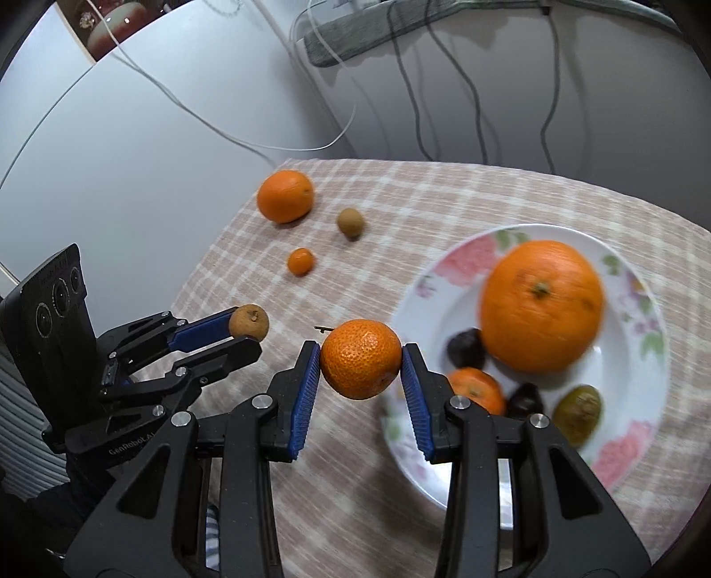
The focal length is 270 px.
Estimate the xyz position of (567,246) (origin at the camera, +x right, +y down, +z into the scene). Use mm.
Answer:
(109, -18, 111)

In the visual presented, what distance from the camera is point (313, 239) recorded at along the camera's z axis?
0.976 feet

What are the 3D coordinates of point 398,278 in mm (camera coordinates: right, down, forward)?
(33, -2, 220)

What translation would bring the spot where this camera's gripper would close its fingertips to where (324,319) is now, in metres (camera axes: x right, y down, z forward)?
(-0.029, -0.003, 0.101)

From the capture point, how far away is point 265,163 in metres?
0.456

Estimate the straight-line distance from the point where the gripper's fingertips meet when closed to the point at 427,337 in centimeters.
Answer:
5.3

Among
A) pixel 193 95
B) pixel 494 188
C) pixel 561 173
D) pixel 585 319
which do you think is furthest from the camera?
pixel 561 173

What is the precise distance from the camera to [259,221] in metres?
0.378

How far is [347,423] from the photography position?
0.170m

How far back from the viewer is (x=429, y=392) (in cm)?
8.5

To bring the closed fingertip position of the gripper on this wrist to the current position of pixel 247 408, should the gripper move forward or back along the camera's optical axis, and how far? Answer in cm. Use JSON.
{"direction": "back", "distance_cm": 5.6}

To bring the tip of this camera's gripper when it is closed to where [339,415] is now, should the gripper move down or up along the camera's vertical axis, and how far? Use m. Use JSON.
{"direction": "down", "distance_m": 0.058}

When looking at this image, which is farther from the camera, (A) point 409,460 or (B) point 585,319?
(A) point 409,460

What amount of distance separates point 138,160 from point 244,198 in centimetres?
20.8

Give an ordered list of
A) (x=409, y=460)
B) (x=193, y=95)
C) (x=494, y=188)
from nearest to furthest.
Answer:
(x=409, y=460) < (x=494, y=188) < (x=193, y=95)

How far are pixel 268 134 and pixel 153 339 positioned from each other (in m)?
0.429

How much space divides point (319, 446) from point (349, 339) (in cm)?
11.0

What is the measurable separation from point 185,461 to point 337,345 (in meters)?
0.075

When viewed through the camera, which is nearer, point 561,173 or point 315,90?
point 561,173

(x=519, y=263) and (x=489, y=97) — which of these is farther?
(x=489, y=97)

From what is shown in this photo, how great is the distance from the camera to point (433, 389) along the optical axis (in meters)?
0.087

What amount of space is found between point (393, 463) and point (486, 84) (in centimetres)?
46.2

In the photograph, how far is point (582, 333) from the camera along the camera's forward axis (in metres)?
0.090

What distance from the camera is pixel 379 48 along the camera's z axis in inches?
12.74

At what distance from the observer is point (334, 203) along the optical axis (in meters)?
0.316

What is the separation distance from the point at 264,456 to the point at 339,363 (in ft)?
0.173

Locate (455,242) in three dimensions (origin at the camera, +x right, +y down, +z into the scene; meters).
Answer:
(0.081, -0.031, 0.214)
